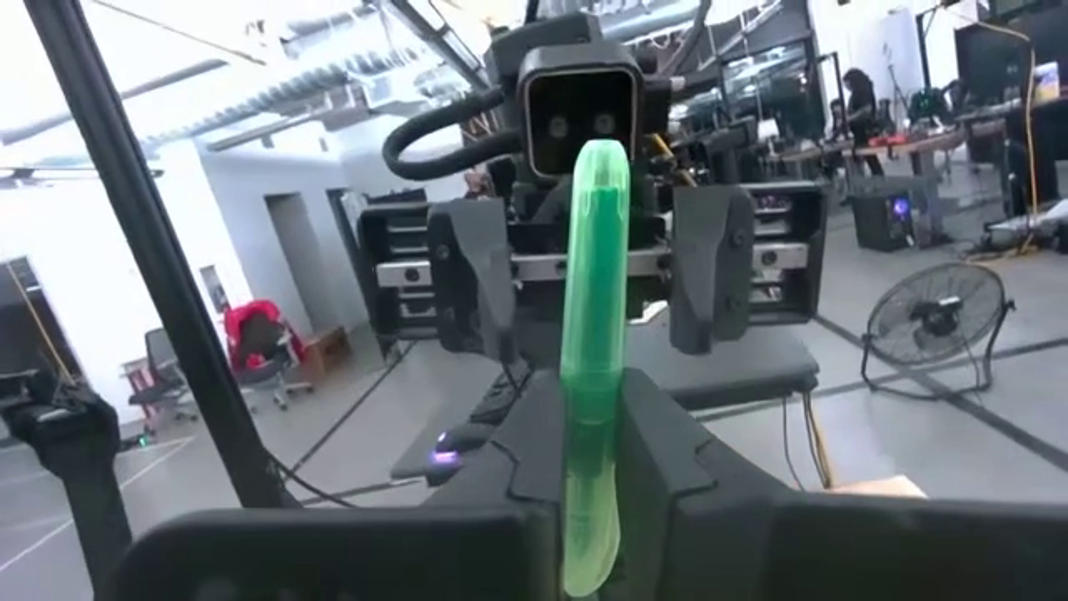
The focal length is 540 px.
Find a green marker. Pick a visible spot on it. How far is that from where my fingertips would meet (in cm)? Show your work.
Where the fingertips would meet: pixel (581, 395), depth ~ 10.9 cm
Green marker: pixel (594, 297), depth ~ 9.4 cm
Ahead = object depth - fingertip depth = 9.4 - 10.9 = -1.5 cm
Right of the fingertips ~ 0.1 cm
Down from the fingertips ~ -2.0 cm
Distance = sqrt(ahead**2 + right**2 + down**2) = sqrt((-1.5)**2 + 0.1**2 + (-2.0)**2) = 2.5 cm
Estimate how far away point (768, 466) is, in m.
2.144
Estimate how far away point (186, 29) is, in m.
3.783
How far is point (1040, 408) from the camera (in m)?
2.117
